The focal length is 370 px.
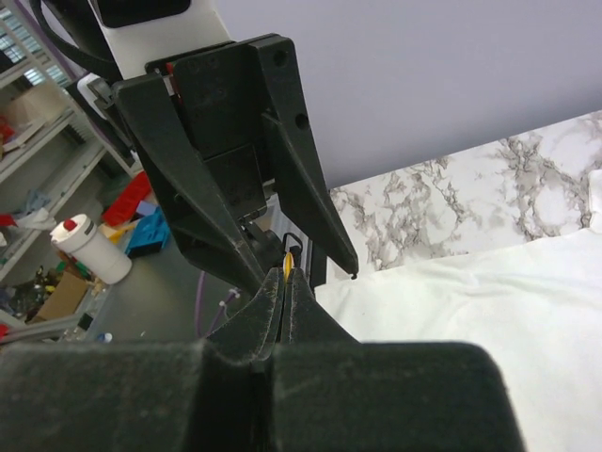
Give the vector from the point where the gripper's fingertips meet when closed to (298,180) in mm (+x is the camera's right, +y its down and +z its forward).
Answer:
(4, -44, 42)

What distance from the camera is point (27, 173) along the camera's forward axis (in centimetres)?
232.0

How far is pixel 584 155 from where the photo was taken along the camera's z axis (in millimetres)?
568

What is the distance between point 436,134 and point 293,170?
0.605 m

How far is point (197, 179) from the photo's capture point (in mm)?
169

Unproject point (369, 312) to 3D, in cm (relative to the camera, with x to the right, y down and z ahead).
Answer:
(9.4, 12.0, 52.8)

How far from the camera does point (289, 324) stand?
8.9cm

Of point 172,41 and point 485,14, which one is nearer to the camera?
point 172,41

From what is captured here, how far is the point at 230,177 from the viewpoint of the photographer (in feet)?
0.691

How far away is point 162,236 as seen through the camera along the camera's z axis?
902mm

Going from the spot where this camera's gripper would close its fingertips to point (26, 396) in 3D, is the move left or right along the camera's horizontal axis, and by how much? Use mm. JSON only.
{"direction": "left", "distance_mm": 18}

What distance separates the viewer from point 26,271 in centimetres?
209.1

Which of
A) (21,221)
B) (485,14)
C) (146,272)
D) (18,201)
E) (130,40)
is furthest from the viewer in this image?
(18,201)

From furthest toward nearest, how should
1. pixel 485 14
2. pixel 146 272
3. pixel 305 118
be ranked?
1. pixel 146 272
2. pixel 485 14
3. pixel 305 118

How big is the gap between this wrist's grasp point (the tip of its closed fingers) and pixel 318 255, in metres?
0.513

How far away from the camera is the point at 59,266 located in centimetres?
212.0

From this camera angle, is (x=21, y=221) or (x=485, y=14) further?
(x=21, y=221)

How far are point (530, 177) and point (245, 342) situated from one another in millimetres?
637

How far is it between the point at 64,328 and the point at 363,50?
827 millimetres

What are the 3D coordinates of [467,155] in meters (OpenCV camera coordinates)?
(0.303, -0.134, 0.682)

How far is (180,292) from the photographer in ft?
2.445

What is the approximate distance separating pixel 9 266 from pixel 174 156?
6.948ft

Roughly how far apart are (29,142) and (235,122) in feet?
8.124

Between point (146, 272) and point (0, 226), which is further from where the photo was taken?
point (0, 226)

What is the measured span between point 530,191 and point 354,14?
39.1cm

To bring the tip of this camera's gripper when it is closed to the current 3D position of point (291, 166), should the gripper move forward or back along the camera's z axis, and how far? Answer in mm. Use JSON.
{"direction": "forward", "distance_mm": 43}

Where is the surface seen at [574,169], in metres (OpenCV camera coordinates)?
(0.415, -0.090, 0.559)
